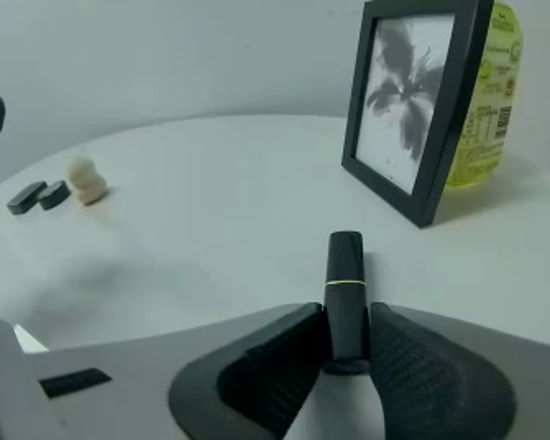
lens-to-black lipstick tube located at 345,293 distance:
4.9 inches
pixel 495,289 distance from lens:
4.1 inches
pixel 475,58 distance from lens:
3.4 inches
estimated depth of pixel 491,194:
6.4 inches
pixel 411,247/pixel 151,2 farther from lens:
pixel 151,2
measured distance pixel 495,289 to the black lipstick tube located at 345,293:
3.4 inches
depth of pixel 161,146:
16.5 inches
pixel 339,69 depth value:
15.3 inches
